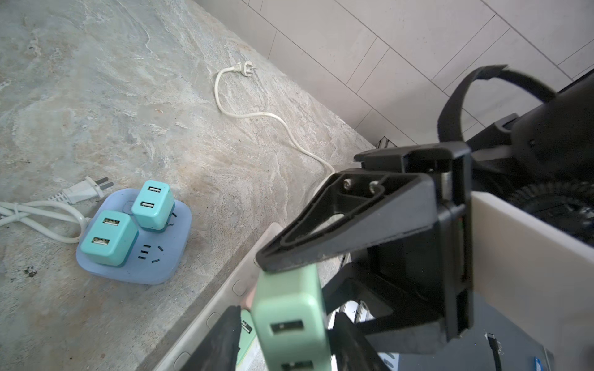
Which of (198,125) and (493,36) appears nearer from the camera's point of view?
(198,125)

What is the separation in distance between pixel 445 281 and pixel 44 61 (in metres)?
0.56

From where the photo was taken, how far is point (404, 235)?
9.1cm

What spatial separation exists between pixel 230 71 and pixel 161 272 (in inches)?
17.13

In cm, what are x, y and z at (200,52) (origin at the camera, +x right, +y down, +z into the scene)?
(-19.8, -31.1, 47.4)

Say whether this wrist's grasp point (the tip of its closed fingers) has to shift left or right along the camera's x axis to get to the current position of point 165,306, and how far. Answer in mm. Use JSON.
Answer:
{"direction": "left", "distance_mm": 143}

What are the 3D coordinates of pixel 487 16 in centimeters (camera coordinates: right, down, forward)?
(39.0, -32.9, 40.4)

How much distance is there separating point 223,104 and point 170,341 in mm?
387

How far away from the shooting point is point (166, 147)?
0.34 meters

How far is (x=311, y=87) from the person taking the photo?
2.087 feet

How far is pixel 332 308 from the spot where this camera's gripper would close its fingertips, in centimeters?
5.3

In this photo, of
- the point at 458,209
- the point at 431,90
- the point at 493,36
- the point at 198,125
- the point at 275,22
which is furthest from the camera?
the point at 275,22

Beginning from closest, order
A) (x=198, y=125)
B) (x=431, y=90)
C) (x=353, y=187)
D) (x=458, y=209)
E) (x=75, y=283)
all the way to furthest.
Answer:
(x=458, y=209) → (x=353, y=187) → (x=75, y=283) → (x=198, y=125) → (x=431, y=90)

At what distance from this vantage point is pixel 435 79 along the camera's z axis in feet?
1.63

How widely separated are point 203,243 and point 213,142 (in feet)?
0.58

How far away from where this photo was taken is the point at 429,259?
0.336 ft

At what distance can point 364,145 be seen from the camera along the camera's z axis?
57.2cm

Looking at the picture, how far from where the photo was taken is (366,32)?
19.59 inches

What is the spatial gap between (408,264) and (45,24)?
61.3 centimetres

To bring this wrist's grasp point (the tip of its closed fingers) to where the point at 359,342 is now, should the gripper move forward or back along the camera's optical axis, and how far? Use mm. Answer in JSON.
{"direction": "back", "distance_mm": 23}

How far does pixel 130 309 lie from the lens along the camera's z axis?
234mm

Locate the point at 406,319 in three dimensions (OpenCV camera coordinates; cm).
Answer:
(6.2, 5.9, 10.7)

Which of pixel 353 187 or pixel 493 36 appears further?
pixel 493 36

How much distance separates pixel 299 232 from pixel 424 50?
58.0 cm

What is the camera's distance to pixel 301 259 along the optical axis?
9.0cm

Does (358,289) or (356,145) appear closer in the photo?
(358,289)

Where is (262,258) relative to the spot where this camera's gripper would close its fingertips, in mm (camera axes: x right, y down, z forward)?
(-10, -24, 1)
